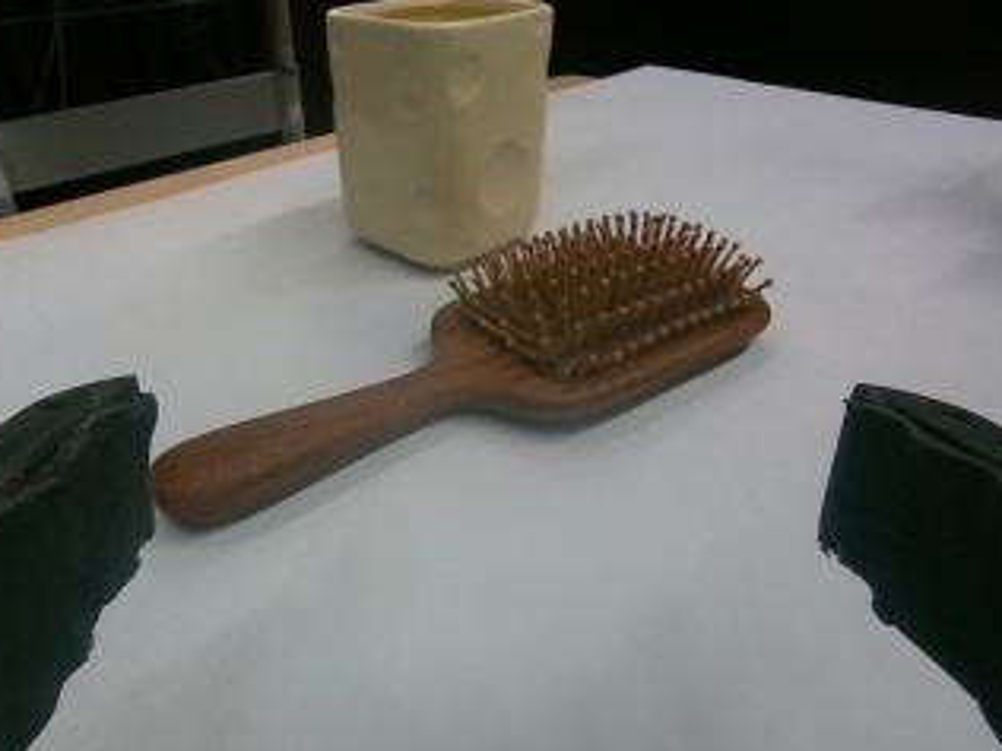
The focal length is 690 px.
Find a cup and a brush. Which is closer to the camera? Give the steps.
Cup: at (439, 61), depth ≈ 27.6 cm
Brush: at (610, 305), depth ≈ 25.1 cm
Comparison: 25.1 < 27.6
Closer: brush
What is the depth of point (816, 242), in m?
0.354
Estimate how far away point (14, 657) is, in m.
0.063
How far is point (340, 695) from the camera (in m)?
0.162
